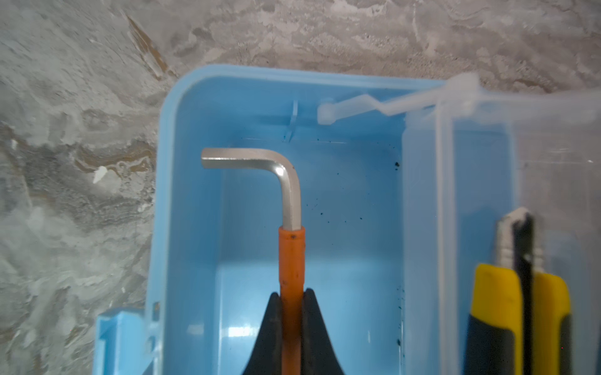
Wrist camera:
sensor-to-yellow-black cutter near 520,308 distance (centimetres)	7.3
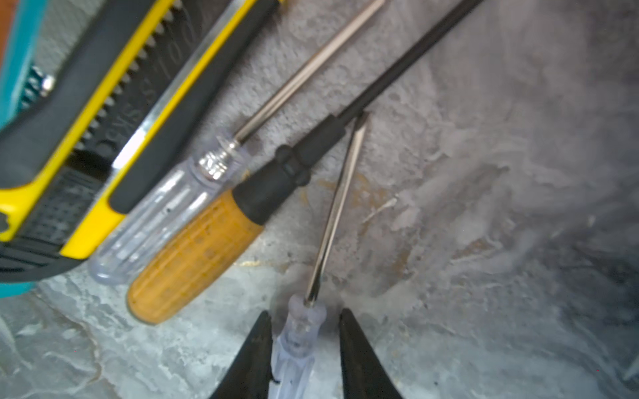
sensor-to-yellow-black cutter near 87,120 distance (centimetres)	6.5
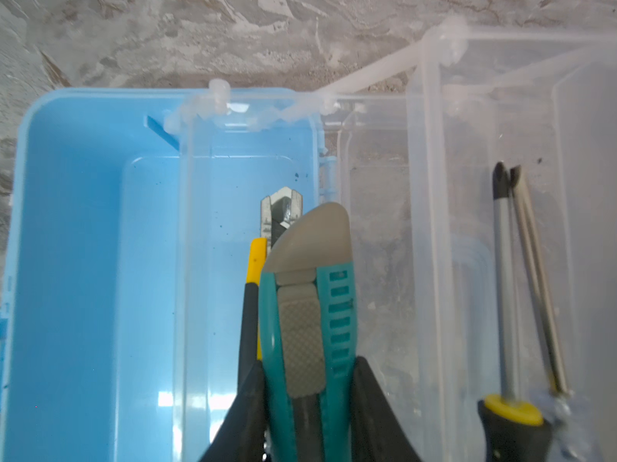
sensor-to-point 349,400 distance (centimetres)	8.3
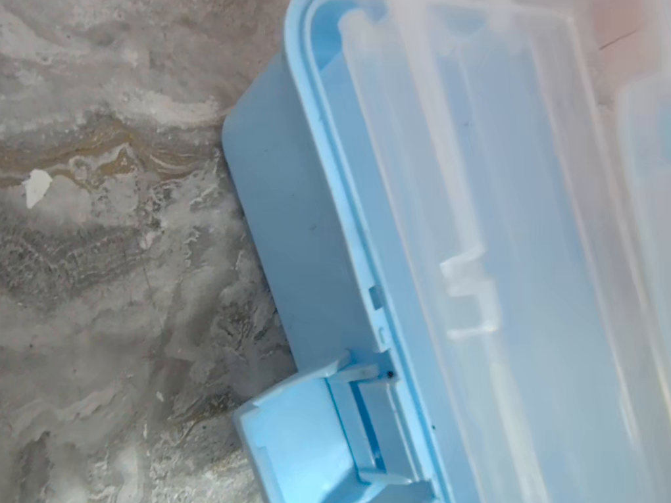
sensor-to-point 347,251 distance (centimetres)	14.0
